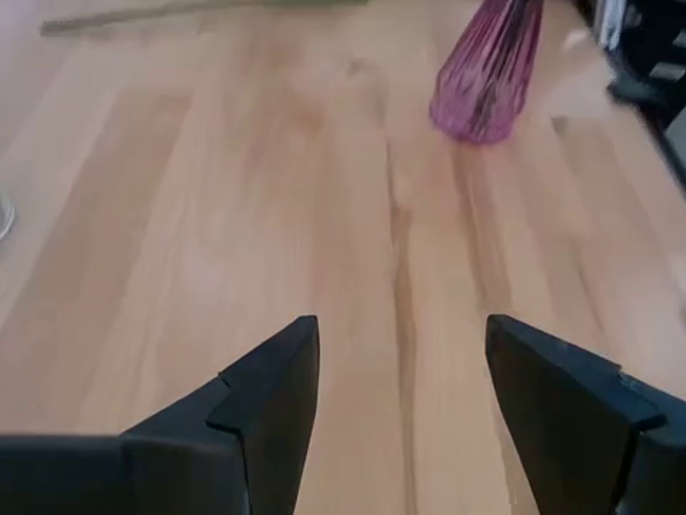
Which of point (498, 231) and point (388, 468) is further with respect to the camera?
point (498, 231)

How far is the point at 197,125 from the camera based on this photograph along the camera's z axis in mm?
320

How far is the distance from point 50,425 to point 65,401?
0.011 meters

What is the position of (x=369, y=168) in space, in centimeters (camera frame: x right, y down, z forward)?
(1.8, -6.1, 31.7)

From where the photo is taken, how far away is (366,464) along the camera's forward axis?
0.202 m

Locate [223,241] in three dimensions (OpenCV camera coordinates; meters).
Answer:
(-0.067, -0.009, 0.265)

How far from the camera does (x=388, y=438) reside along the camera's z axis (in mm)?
210

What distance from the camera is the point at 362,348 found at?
9.28 inches

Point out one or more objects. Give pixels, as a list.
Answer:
- pink glass vase (488,72)

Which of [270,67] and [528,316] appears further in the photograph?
[270,67]

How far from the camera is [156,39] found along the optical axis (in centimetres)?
37.6

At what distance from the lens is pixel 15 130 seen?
295 millimetres

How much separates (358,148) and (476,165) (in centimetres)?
8.7

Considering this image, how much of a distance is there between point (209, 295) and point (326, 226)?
0.264ft

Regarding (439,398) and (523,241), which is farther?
(523,241)

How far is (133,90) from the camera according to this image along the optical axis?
0.333 m

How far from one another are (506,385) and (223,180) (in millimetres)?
239

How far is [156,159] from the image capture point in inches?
11.65
